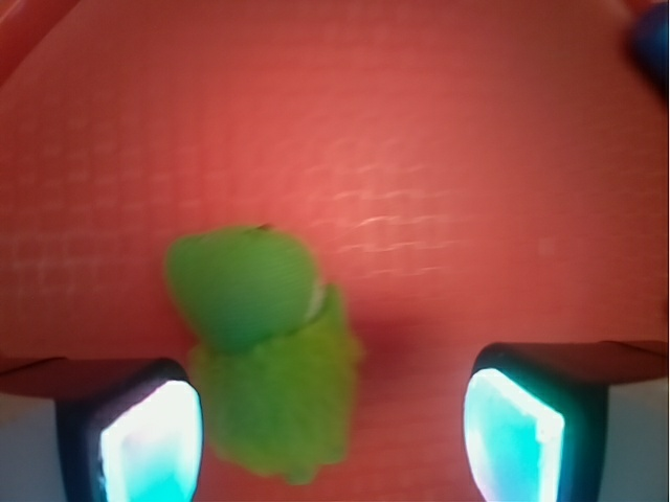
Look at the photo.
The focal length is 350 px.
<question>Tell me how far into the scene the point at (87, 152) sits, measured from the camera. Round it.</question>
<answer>10 centimetres.</answer>
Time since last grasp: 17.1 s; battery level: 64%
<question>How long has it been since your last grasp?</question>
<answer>17.1 s</answer>
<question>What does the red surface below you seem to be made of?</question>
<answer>Textured plastic, by the look of it</answer>
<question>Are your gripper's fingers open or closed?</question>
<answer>Open</answer>
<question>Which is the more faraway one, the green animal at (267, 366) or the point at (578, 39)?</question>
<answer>The point at (578, 39).</answer>
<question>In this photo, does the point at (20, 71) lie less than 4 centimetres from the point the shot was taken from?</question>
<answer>No.</answer>
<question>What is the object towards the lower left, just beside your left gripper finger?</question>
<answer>It looks like a small, fuzzy green soft toy.</answer>
